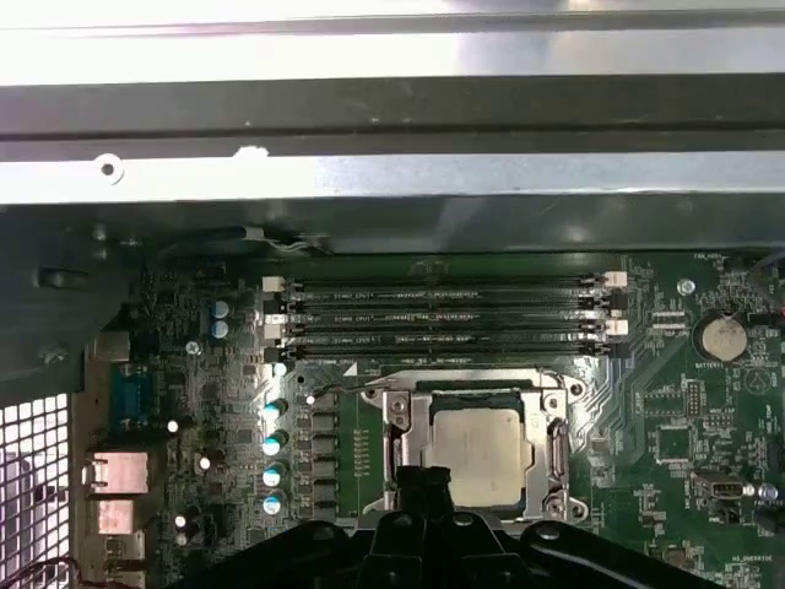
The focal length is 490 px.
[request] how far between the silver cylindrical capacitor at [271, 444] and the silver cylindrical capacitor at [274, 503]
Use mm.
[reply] 26 millimeters.
